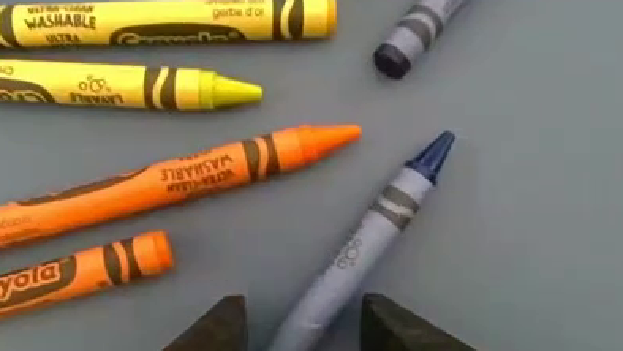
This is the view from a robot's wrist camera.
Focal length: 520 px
**Using the camera on the wrist, should the hand be nudged up or down to point right at the yellow crayon at column 234, row 19?**
Up.

**For the blue-grey crayon at column 392, row 211, what's the left/right correction for the gripper?**
0.016 metres to the right.

**how much to nudge the hand left or right for the yellow crayon at column 234, row 19**
0.016 metres to the left.

**Please report the distance between the lens and the blue-grey crayon at column 392, row 211.**
0.106 metres.

